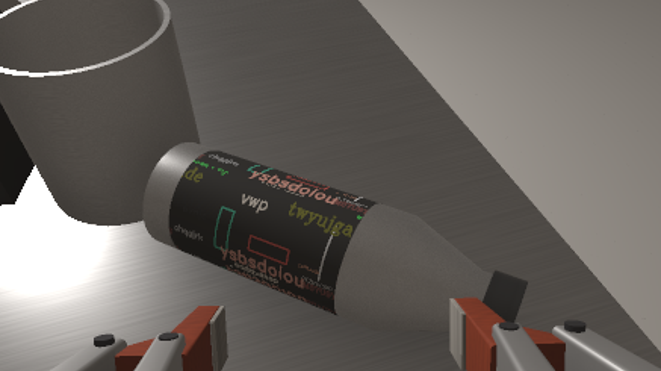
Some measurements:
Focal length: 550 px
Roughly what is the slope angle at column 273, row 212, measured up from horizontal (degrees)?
25
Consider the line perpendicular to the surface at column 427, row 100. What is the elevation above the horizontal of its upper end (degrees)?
90
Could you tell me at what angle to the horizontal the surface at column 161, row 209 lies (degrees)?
61
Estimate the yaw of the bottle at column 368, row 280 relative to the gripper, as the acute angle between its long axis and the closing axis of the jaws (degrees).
28
